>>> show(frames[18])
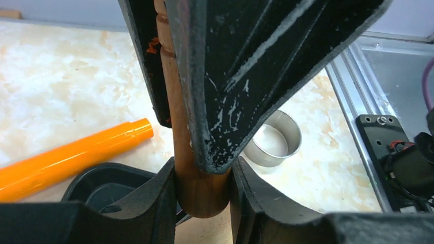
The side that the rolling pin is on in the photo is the left.
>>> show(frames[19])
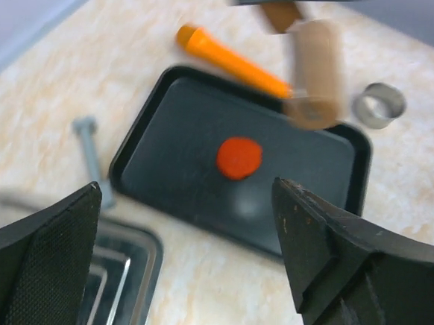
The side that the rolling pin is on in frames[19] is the right.
